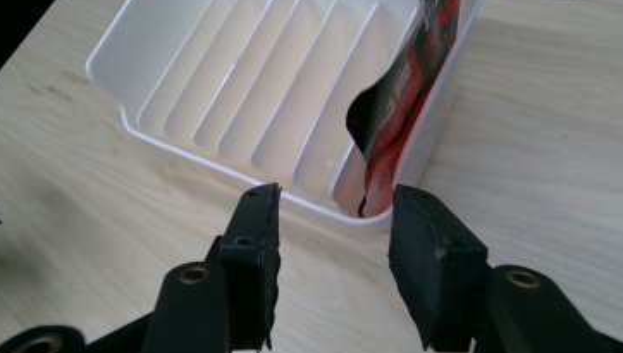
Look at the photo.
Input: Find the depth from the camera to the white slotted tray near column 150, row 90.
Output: 29.0 cm
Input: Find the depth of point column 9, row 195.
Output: 37.3 cm
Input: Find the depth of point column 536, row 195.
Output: 22.5 cm
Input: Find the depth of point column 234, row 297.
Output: 7.3 cm
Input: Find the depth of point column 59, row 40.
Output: 44.8 cm
